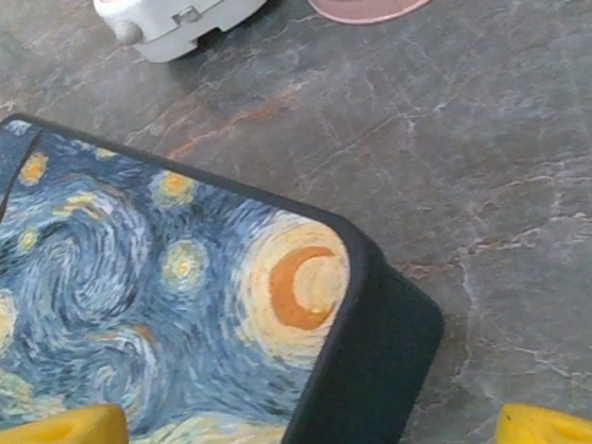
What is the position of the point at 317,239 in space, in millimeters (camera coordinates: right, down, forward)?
(5, 4, 134)

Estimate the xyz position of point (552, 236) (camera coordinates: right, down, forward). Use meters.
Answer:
(0.083, 0.005, 0.180)

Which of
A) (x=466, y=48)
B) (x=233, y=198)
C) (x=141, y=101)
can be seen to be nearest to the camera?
(x=233, y=198)

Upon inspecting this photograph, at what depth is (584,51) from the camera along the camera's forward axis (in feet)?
0.643

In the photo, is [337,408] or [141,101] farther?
[141,101]

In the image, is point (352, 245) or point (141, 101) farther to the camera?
point (141, 101)

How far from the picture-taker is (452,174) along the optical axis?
20.4 centimetres

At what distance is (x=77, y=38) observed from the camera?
14.33 inches

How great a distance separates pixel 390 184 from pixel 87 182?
10.8 centimetres

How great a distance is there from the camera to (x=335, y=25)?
259 mm

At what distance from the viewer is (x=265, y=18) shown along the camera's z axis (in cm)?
28.3

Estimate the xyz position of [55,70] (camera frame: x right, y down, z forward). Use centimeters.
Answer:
(-15.4, -9.7, 36.3)

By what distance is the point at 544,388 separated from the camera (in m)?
0.166

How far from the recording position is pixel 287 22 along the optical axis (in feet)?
0.900

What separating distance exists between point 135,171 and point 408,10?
139 millimetres

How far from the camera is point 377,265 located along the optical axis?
132mm

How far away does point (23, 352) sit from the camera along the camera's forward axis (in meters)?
0.170

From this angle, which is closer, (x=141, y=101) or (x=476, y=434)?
(x=476, y=434)

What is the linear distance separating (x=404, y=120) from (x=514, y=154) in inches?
1.81

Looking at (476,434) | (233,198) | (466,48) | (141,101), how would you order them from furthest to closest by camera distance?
1. (141,101)
2. (466,48)
3. (476,434)
4. (233,198)

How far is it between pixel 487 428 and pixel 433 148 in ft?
0.328

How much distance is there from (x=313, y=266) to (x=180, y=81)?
0.647ft
